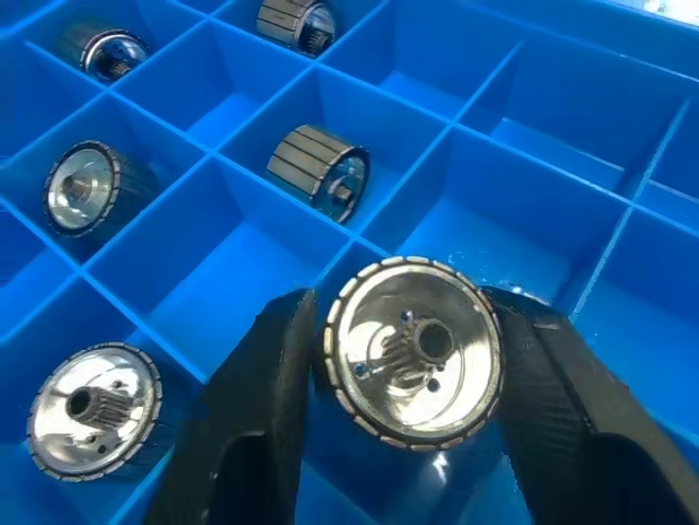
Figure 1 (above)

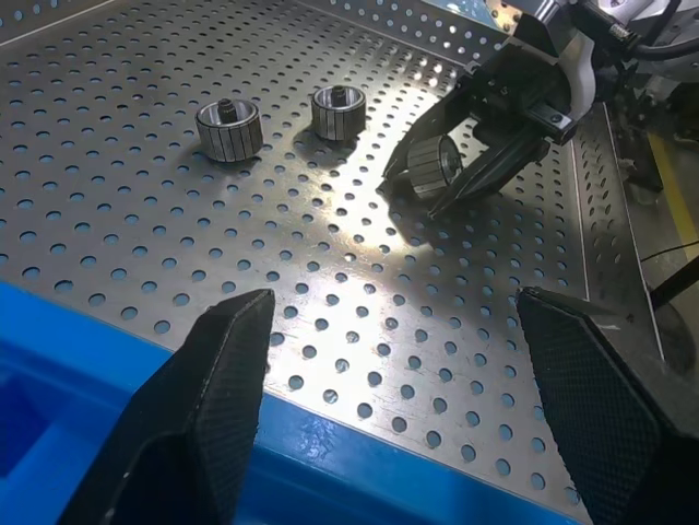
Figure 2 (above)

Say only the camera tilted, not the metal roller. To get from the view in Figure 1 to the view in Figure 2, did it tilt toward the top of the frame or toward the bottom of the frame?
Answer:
Toward the bottom of the frame.
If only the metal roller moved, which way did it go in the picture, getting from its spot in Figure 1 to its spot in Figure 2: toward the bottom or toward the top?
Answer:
Toward the top.
